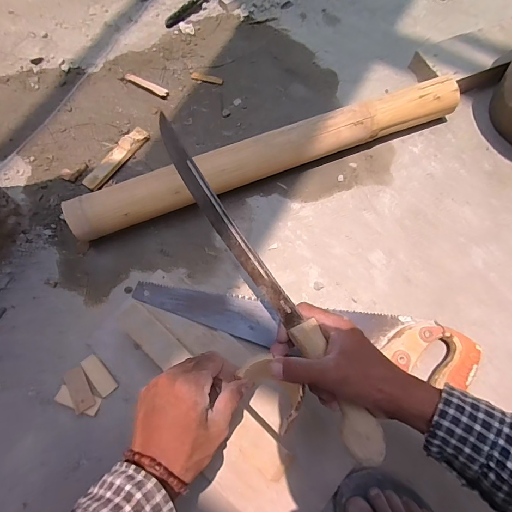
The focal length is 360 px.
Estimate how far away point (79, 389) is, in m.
0.493
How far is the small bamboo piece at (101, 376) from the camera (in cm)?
50.9
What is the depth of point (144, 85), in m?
0.686
